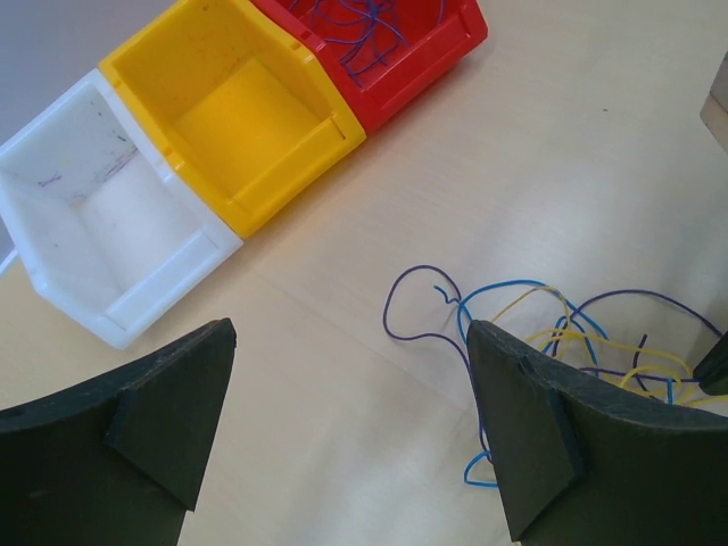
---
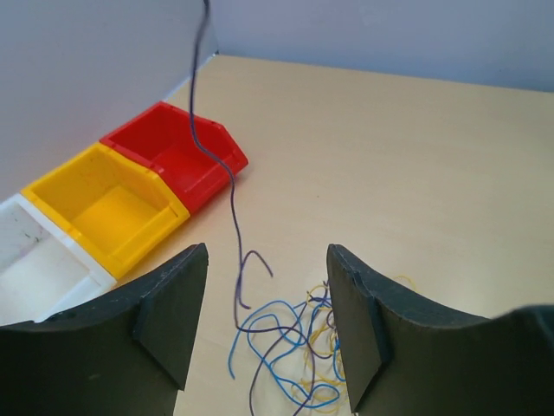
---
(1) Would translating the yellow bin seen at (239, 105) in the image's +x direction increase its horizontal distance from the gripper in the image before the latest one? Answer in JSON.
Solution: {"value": false}
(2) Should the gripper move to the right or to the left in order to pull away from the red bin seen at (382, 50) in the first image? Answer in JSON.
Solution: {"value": "left"}
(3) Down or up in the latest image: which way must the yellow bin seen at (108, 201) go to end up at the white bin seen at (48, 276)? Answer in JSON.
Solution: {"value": "down"}
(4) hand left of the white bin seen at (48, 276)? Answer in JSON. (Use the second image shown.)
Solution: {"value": false}
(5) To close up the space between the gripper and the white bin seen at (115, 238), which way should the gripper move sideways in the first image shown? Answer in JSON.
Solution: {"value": "left"}
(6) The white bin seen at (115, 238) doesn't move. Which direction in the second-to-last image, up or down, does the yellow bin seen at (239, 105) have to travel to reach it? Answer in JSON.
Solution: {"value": "down"}
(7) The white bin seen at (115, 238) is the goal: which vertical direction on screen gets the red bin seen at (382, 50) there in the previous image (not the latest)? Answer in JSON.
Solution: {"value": "down"}
